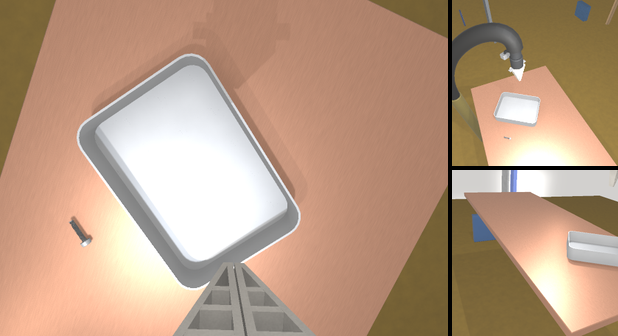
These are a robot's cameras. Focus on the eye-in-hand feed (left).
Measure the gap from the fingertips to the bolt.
approx. 36.5 cm
